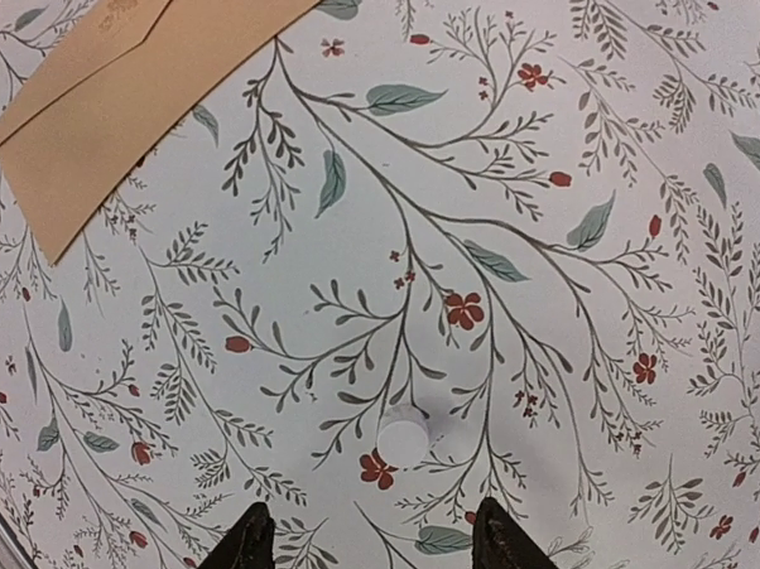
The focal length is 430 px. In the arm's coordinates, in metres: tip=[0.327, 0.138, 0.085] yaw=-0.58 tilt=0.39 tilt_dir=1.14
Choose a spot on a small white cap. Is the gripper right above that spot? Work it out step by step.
Small white cap: at (403, 439)
Going straight down, the gripper lands at: (380, 433)
Error right in the image ~ 0.008 m
Error up in the image ~ -0.003 m
Image right, in the arm's axes = (cos(yaw), sin(yaw)) = (cos(-0.58), sin(-0.58)) = (0.836, -0.548)
Image up, in the arm's axes = (-sin(yaw), cos(yaw)) = (0.548, 0.836)
Move = error right * image right + error up * image up = 0.008 * (0.836, -0.548) + (-0.003) * (0.548, 0.836) = (0.005, -0.007) m
New position = tip + move = (0.327, 0.138) + (0.005, -0.007) = (0.332, 0.131) m
Distance to move = sqrt(0.005**2 + (-0.007)**2) = 0.009 m
Lined up (within 0.02 m)? 0.009 < 0.02, so yes
